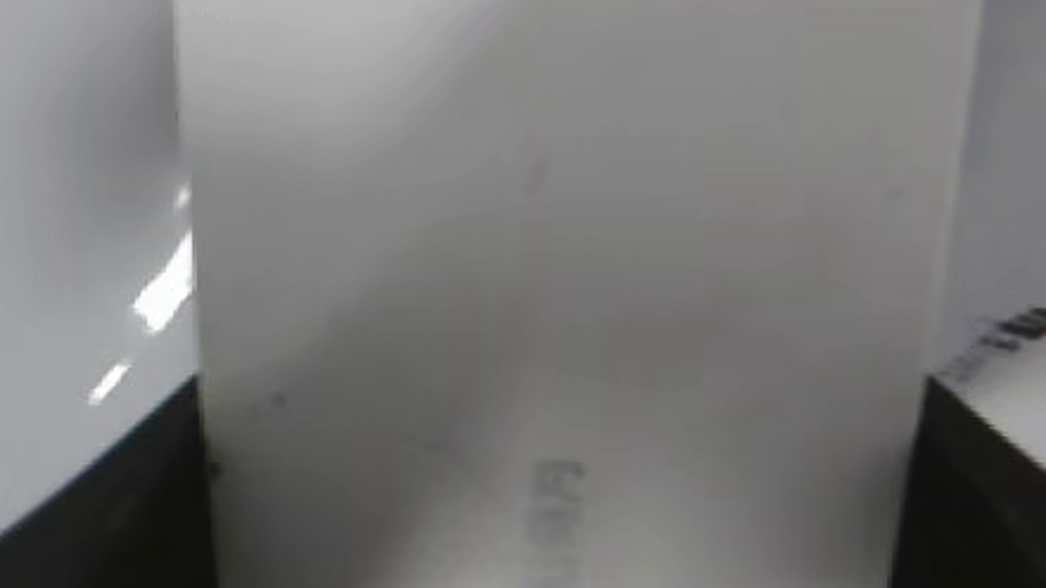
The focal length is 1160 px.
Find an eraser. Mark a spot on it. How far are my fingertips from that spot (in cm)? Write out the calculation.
Where the fingertips would meet: pixel (546, 435), depth ≈ 12.1 cm
Eraser: pixel (577, 141), depth ≈ 9.2 cm
Forward = object depth - fingertip depth = 9.2 - 12.1 = -2.9 cm
Right of the fingertips ≈ 0.3 cm
Down from the fingertips ≈ -2.9 cm
Distance = √(forward² + right² + down²) = √((-2.9)² + 0.3² + (-2.9)²) = 4.1 cm
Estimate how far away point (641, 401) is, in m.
0.099
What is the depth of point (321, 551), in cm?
10.3
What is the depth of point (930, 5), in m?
0.089
